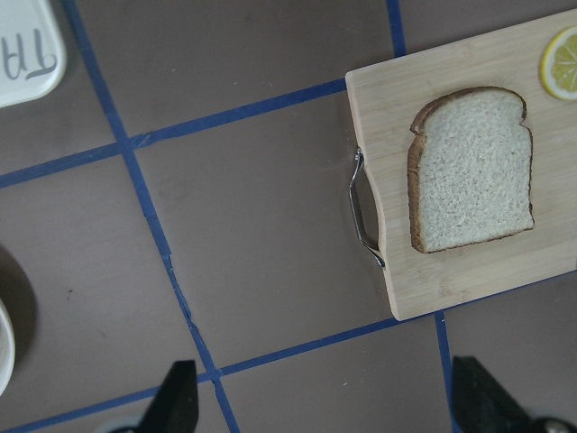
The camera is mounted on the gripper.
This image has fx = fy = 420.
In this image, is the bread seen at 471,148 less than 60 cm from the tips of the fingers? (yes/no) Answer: yes
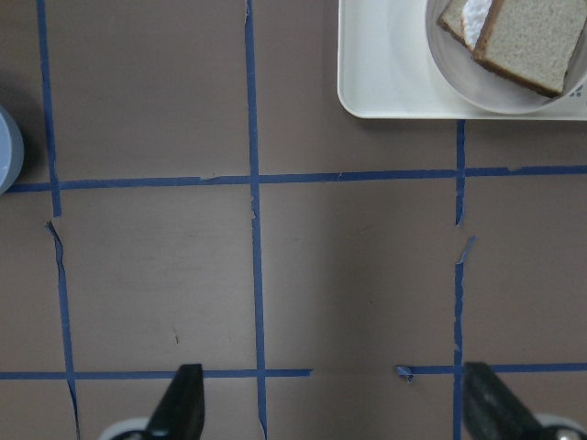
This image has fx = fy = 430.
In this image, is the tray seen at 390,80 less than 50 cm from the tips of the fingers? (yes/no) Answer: yes
